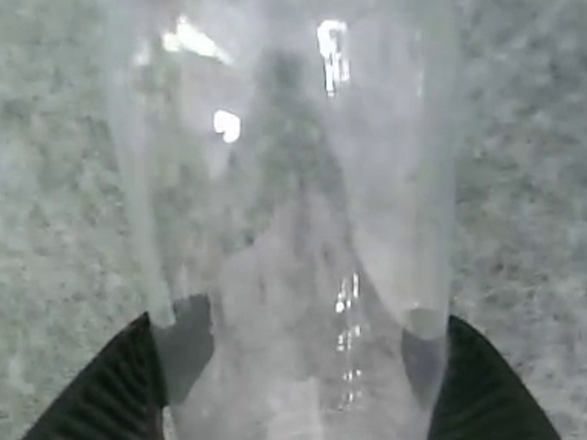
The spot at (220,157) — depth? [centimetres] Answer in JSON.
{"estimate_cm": 11.4}
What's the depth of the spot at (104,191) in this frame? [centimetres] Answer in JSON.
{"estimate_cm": 12.9}
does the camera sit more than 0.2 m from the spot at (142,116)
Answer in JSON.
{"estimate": false}
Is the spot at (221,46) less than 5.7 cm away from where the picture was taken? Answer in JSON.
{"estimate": false}
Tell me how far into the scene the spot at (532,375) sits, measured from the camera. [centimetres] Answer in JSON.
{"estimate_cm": 13.7}
